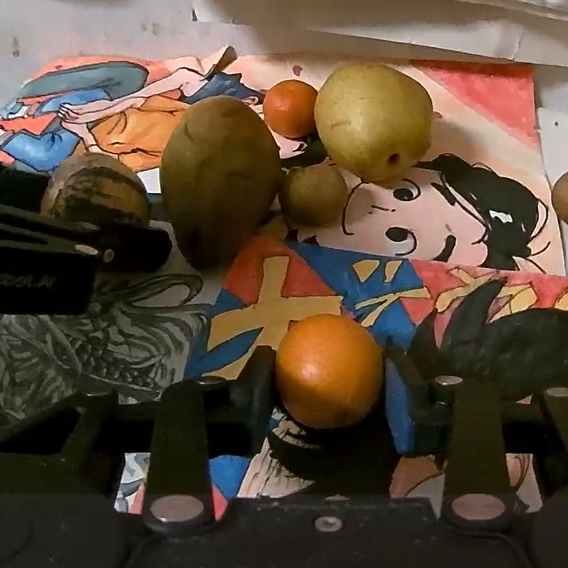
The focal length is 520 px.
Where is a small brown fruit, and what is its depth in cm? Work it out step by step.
Position in the image: (313, 193)
Opposite edges: (312, 165), (315, 227)
Apparent size = √((315 - 312)² + (227 - 165)²) = 62 px
Physical size ≈ 2.7 cm
Depth = focal length · physical size / apparent size = 520 · 2.7 / 62 = 22.6 cm
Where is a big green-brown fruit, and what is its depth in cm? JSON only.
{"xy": [217, 176], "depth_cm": 19.4}
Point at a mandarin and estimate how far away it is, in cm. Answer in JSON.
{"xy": [292, 107], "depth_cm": 26.7}
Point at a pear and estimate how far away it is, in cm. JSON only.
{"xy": [371, 121], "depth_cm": 22.0}
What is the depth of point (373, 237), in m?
0.221
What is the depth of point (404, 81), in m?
0.226
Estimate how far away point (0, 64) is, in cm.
37.7
